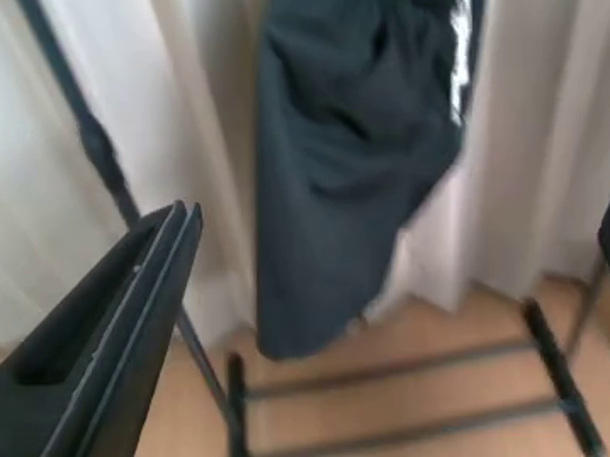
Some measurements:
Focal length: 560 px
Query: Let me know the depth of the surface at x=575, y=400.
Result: Measured from the camera, the surface at x=575, y=400 is 46.7 inches away.
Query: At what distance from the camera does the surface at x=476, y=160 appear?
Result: From the viewpoint of this photo, the surface at x=476, y=160 is 43.2 inches away.
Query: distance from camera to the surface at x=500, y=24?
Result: Looking through the camera, the surface at x=500, y=24 is about 35.6 inches away.
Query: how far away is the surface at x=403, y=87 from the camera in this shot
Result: The range from the camera to the surface at x=403, y=87 is 21.1 inches.
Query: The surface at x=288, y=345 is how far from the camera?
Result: The camera sees the surface at x=288, y=345 at a depth of 24.6 inches.
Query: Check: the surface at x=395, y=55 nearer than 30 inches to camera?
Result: Yes
